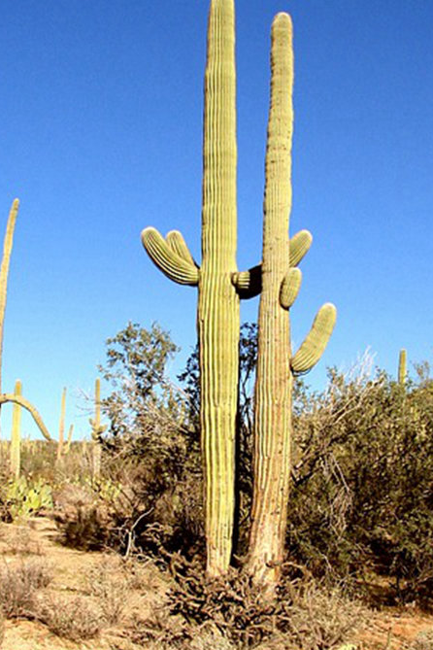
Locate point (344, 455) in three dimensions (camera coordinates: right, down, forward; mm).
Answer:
(1744, 1779, 9860)

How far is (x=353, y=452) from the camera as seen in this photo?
9726 millimetres

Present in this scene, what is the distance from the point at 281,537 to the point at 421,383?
5018 millimetres

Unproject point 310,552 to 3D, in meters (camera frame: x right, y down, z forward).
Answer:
(1.15, 2.80, 8.83)

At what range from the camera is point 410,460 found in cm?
940

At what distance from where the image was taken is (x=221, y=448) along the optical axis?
8.48 meters

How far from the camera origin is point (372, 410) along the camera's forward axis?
32.5 feet

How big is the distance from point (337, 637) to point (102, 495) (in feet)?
29.1

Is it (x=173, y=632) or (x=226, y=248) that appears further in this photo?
(x=226, y=248)

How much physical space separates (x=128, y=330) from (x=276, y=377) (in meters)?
5.36

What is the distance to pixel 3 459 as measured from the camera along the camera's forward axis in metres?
19.8

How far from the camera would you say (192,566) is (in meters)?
8.19

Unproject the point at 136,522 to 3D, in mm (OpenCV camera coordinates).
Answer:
(-1151, 2834, 10435)

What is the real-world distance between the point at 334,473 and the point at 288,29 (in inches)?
226

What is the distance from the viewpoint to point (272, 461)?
823cm

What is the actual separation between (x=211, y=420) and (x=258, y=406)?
23.9 inches

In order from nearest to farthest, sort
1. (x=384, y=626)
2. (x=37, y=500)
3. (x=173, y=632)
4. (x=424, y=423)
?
(x=173, y=632), (x=384, y=626), (x=424, y=423), (x=37, y=500)

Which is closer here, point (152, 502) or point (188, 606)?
point (188, 606)

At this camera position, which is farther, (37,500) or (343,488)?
(37,500)

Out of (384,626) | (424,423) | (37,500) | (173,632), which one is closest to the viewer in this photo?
(173,632)

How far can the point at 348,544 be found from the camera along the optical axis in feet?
29.2

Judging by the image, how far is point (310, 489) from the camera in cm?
949

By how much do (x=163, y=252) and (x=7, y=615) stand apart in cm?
452
